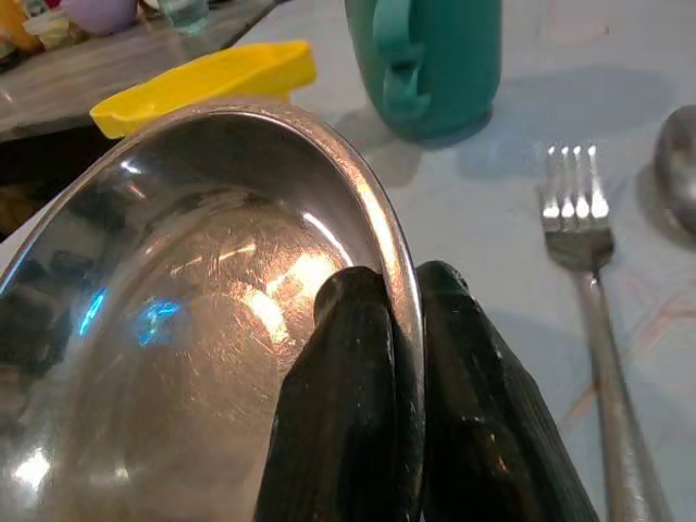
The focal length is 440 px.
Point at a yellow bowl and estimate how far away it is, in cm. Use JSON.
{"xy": [264, 82], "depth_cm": 22.9}
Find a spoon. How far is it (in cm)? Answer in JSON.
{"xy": [675, 152], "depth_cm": 16.7}
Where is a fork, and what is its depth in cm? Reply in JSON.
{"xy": [573, 203], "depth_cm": 17.4}
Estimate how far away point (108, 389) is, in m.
0.16
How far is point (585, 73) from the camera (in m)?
0.26
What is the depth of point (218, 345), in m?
0.14
